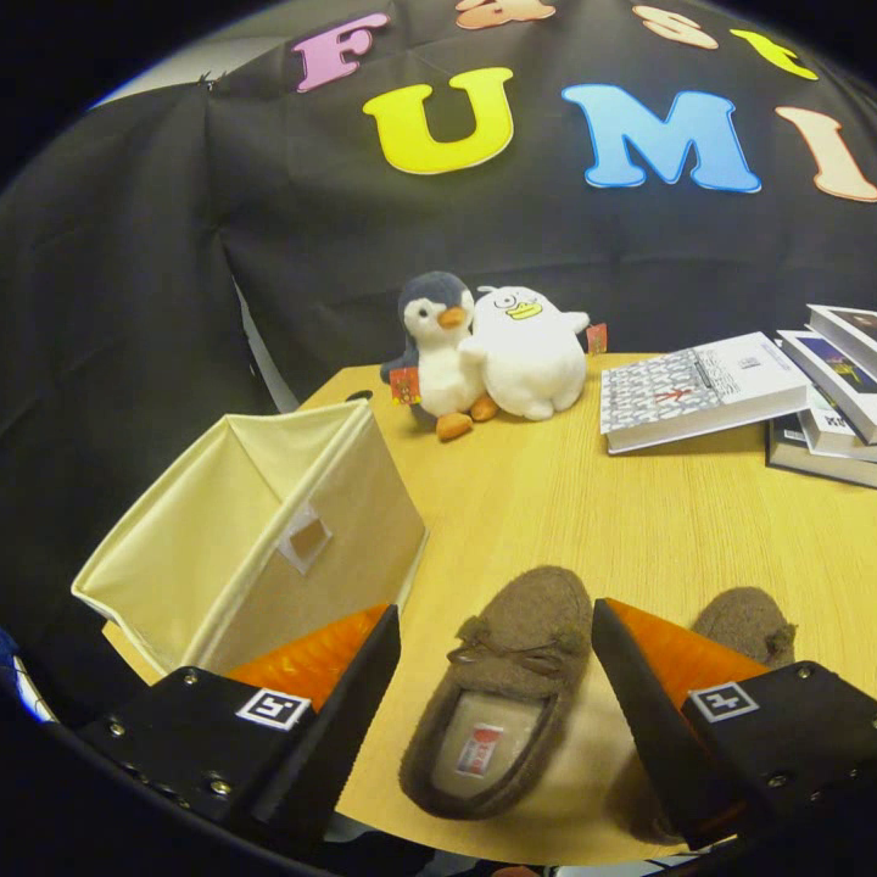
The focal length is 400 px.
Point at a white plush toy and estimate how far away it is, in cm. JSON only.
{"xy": [524, 345], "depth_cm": 47.9}
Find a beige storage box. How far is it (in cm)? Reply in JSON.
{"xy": [269, 537], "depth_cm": 19.3}
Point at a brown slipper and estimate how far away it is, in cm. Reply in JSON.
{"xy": [491, 726], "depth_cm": 21.7}
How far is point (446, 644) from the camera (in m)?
0.30
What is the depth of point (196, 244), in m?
0.64
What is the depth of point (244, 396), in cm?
92.0
